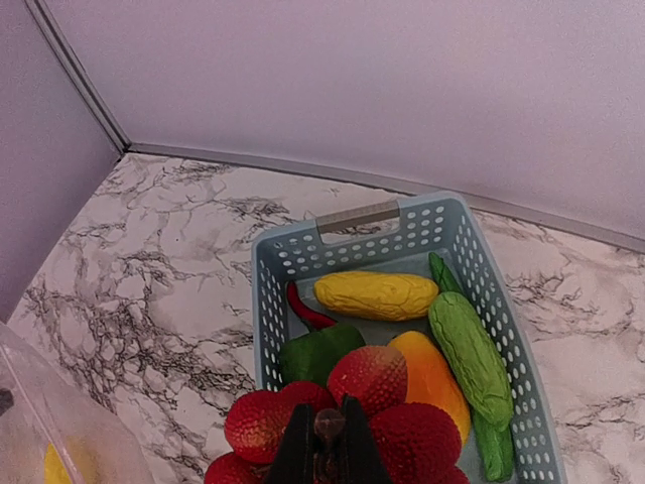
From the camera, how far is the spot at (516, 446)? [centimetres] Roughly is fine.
23 cm.
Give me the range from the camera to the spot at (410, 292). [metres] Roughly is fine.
0.30 m.
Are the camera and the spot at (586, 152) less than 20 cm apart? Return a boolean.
False
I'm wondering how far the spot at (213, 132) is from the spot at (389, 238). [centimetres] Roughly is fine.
37 cm.
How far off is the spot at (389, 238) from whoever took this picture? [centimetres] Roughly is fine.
35 cm.
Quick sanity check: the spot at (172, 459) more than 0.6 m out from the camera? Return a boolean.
False
